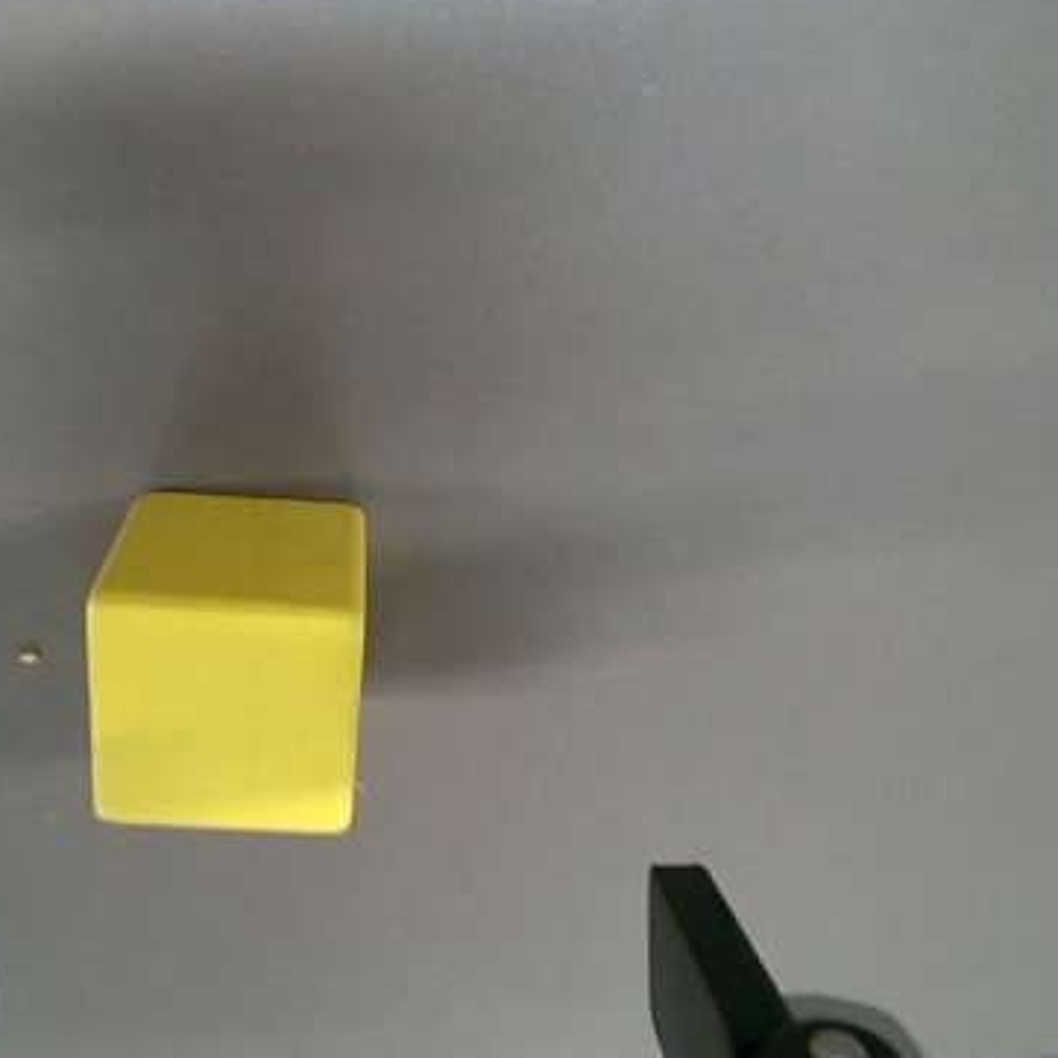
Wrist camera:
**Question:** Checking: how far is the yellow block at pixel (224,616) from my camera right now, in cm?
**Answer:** 20.3 centimeters

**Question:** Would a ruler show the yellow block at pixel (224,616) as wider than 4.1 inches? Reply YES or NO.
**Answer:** NO

